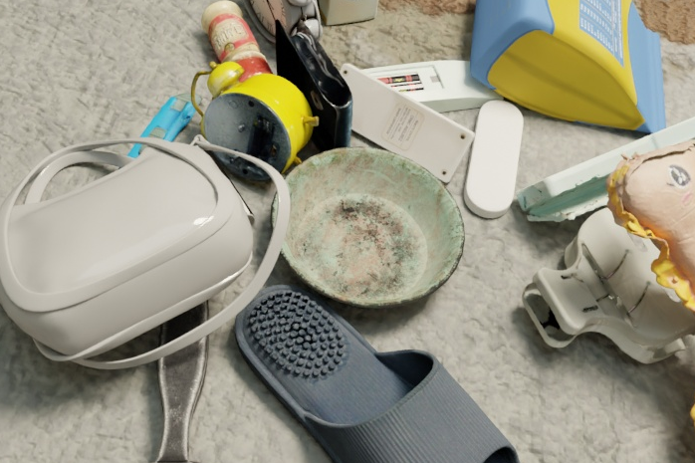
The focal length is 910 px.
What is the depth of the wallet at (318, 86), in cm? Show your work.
Edge pixels: (278, 21), (342, 147)
True size across the view ≈ 12.4 cm
Size in the image = √((342 − 278)² + (147 − 21)²) = 141 px
Distance = focal length × true size ÷ size in the image = 910 × 12.4 ÷ 141 = 80.0 cm
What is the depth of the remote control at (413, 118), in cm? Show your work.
Edge pixels: (340, 67), (472, 142)
True size across the view ≈ 13.6 cm
Size in the image = √((472 − 340)² + (142 − 67)²) = 152 px
Distance = focal length × true size ÷ size in the image = 910 × 13.6 ÷ 152 = 81.4 cm
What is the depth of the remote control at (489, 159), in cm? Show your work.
Edge pixels: (501, 100), (486, 219)
True size across the view ≈ 11.0 cm
Size in the image = √((501 − 486)² + (219 − 100)²) = 120 px
Distance = focal length × true size ÷ size in the image = 910 × 11.0 ÷ 120 = 83.4 cm
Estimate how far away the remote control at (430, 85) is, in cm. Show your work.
Edge pixels: (362, 70), (499, 98)
True size across the view ≈ 13.3 cm
Size in the image = √((499 − 362)² + (98 − 70)²) = 140 px
Distance = focal length × true size ÷ size in the image = 910 × 13.3 ÷ 140 = 86.5 cm
